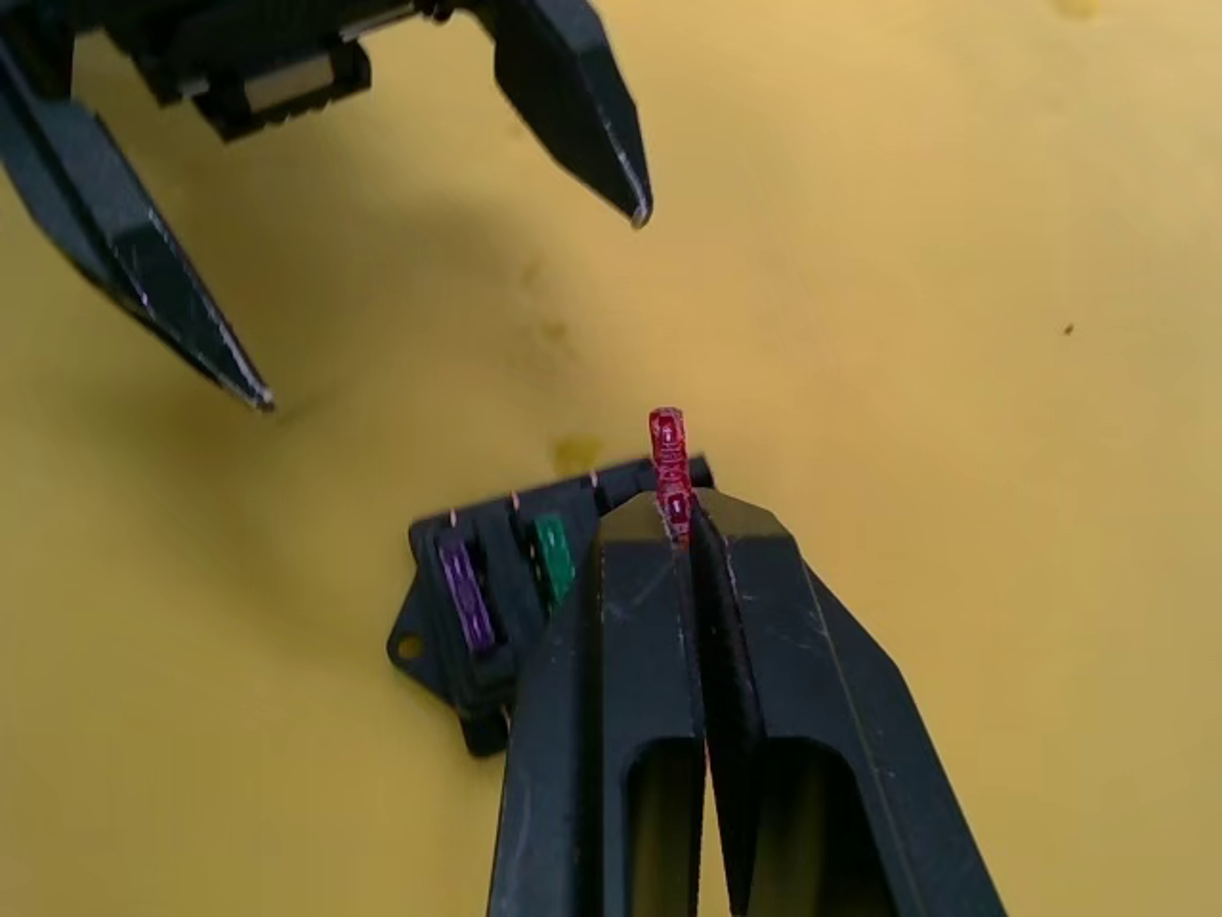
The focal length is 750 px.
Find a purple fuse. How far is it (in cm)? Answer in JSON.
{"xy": [451, 553], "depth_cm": 16.4}
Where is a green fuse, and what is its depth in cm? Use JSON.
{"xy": [548, 545], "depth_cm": 16.5}
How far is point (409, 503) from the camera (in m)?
0.172
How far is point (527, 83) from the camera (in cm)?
15.8
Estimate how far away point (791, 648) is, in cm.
6.6
